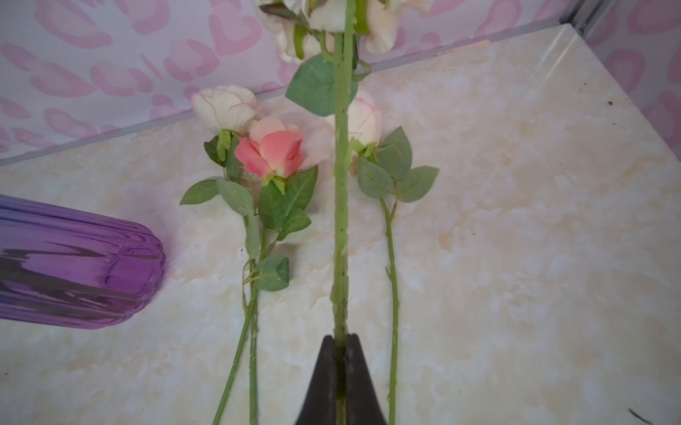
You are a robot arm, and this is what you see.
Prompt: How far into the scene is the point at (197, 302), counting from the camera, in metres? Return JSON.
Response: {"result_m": 0.259}

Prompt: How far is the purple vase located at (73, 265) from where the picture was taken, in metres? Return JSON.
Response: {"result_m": 0.197}

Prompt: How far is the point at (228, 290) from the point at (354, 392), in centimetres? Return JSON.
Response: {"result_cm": 23.2}

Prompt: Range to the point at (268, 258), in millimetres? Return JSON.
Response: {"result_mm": 248}

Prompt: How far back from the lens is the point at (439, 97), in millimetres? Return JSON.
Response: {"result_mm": 309}

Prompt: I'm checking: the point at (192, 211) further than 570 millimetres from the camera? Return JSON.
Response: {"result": false}

